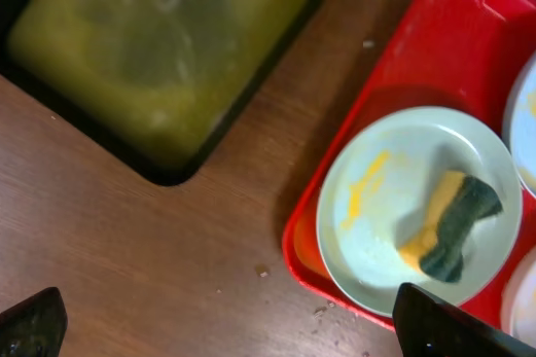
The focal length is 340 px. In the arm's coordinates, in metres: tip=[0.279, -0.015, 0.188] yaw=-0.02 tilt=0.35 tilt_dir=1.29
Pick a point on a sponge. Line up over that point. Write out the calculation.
Sponge: at (463, 202)
Where the gripper would land: (209, 197)
Offset right in the image ≈ 0.215 m
Offset up in the image ≈ 0.000 m
Image right, in the arm's axes = (cos(yaw), sin(yaw)) = (cos(-0.02), sin(-0.02)) = (1.000, -0.020)
Image up, in the arm's axes = (-sin(yaw), cos(yaw)) = (0.020, 1.000)
Move = offset right * image right + offset up * image up = 0.215 * (1.000, -0.020) + 0.000 * (0.020, 1.000) = (0.215, -0.004) m
Goal = tip + move = (0.279, -0.015) + (0.215, -0.004) = (0.494, -0.019) m
Distance to move = sqrt(0.215^2 + (-0.004)^2) = 0.215 m
Lined up before moving (within 0.02 m)? 0.215 >= 0.02, so no
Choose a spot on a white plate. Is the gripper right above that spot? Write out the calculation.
White plate: at (433, 139)
Where the gripper would land: (209, 197)
Offset right in the image ≈ 0.201 m
Offset up in the image ≈ 0.053 m
Image right, in the arm's axes = (cos(yaw), sin(yaw)) = (cos(-0.02), sin(-0.02)) = (1.000, -0.020)
Image up, in the arm's axes = (-sin(yaw), cos(yaw)) = (0.020, 1.000)
Move = offset right * image right + offset up * image up = 0.201 * (1.000, -0.020) + 0.053 * (0.020, 1.000) = (0.202, 0.049) m
Goal = tip + move = (0.279, -0.015) + (0.202, 0.049) = (0.481, 0.034) m
Distance to move = sqrt(0.202^2 + 0.049^2) = 0.208 m
Lined up (within 0.02 m)? 0.208 >= 0.02, so no
